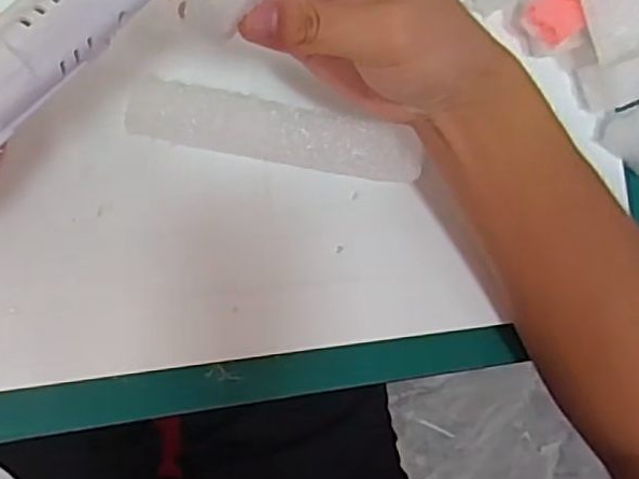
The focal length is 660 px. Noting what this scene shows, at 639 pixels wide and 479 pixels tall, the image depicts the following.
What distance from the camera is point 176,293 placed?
0.326m

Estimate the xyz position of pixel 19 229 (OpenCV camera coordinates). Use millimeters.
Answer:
(-145, -4, 300)

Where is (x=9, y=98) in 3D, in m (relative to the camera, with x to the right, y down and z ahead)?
(-0.085, -0.039, 0.168)

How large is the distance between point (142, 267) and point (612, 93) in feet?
0.883

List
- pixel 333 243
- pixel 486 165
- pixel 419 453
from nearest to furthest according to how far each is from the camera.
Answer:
pixel 486 165, pixel 333 243, pixel 419 453

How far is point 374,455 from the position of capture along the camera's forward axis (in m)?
0.517

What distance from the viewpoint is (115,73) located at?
0.989ft

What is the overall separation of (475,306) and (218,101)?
0.181 m

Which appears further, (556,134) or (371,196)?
(371,196)

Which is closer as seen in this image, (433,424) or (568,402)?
(568,402)

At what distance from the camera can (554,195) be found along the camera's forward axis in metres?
0.323

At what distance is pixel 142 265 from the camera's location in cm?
32.1

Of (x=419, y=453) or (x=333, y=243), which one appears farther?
(x=419, y=453)

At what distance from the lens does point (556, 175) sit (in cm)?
32.1

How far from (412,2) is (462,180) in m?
0.096

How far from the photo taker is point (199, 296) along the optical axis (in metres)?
0.328

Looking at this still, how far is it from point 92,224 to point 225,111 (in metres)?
0.086

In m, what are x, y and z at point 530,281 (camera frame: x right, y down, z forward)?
(0.097, 0.019, 0.339)

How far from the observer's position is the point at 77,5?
17.3 cm

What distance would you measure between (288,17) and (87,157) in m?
0.128

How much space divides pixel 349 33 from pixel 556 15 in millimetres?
175

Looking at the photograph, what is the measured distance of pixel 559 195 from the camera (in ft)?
1.063

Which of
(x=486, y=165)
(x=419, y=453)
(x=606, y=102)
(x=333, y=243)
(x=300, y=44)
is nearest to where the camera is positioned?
(x=300, y=44)
